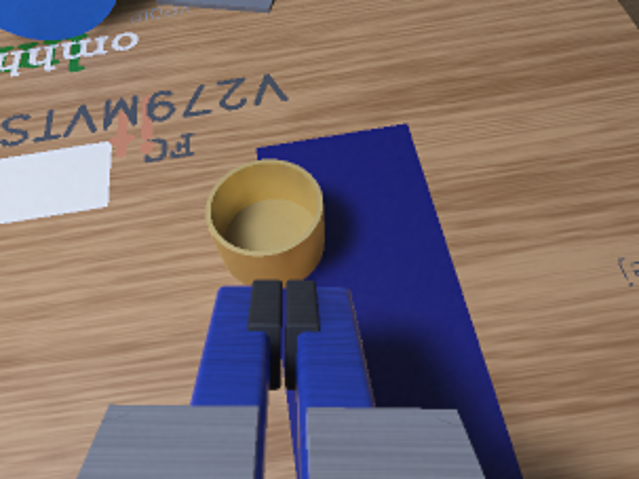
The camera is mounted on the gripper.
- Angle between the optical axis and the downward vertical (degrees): 32
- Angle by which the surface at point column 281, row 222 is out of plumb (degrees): 90
